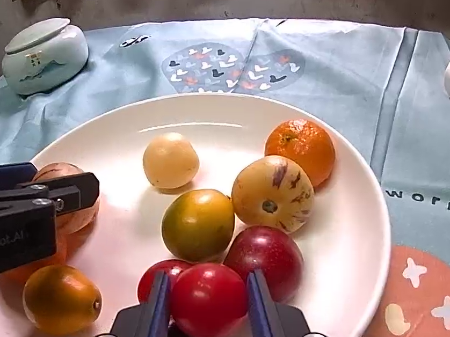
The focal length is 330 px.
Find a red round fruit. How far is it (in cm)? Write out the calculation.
Pixel: (267, 249)
Endpoints: (235, 238), (300, 280)
Apparent span = sqrt((300 - 235)^2 + (280 - 238)^2) = 77 px
Real span: about 3.7 cm
Distance from the camera = focal length * real span / apparent span = 330 * 3.7 / 77 = 15.9 cm
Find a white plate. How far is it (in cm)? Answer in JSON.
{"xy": [345, 242], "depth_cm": 17.5}
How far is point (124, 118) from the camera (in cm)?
27.5
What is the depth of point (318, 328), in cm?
14.2
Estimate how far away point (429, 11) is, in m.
0.679
